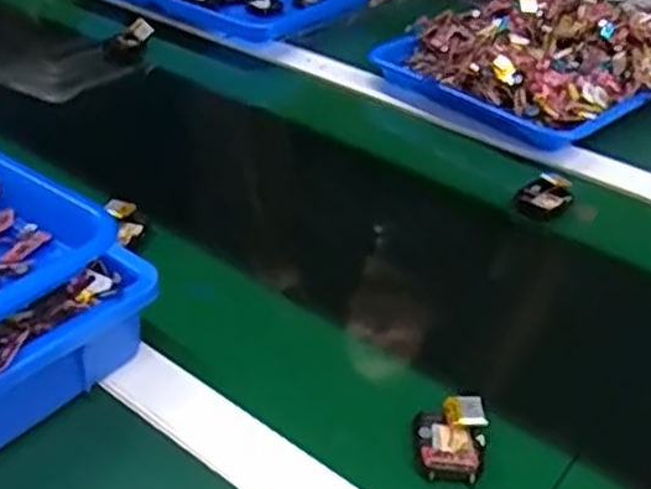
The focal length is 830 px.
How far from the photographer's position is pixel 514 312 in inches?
47.16

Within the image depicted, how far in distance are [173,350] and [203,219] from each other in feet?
2.79

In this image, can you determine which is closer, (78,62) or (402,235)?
(78,62)

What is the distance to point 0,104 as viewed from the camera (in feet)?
4.16

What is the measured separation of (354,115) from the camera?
2.806ft

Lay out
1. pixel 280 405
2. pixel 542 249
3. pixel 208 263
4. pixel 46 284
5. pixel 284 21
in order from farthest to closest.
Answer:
1. pixel 542 249
2. pixel 284 21
3. pixel 208 263
4. pixel 280 405
5. pixel 46 284

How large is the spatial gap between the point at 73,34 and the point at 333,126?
50.2 centimetres

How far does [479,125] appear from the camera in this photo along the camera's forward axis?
764mm

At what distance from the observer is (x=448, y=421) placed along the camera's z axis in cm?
48.4

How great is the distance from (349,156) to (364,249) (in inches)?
6.38

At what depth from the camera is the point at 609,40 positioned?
79.9 centimetres

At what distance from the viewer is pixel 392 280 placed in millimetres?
1476

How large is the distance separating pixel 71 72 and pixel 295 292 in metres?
0.49

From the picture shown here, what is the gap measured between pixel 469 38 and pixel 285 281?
25.09 inches

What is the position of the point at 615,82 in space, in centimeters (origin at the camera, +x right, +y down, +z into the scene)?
(27.3, -15.3, 78.9)

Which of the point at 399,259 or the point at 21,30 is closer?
the point at 21,30

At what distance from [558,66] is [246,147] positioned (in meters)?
0.66

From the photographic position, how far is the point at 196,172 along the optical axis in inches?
52.74

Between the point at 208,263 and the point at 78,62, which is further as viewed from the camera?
the point at 78,62

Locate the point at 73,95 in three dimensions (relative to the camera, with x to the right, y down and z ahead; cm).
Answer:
(-38.5, -22.7, 125.2)

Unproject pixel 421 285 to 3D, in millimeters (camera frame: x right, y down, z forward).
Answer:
(168, 71, 1478)

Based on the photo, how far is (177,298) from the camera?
1.778 ft

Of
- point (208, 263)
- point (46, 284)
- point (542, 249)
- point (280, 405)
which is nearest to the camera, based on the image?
point (46, 284)
